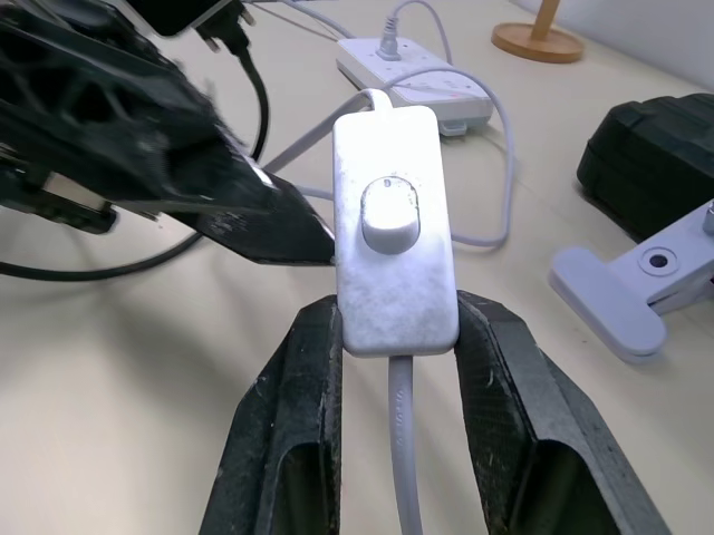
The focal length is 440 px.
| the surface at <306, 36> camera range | 517 millimeters |
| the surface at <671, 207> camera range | 271 millimeters |
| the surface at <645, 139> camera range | 276 millimeters |
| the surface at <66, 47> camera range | 81 millimeters |
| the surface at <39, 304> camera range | 212 millimeters |
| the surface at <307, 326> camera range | 82 millimeters |
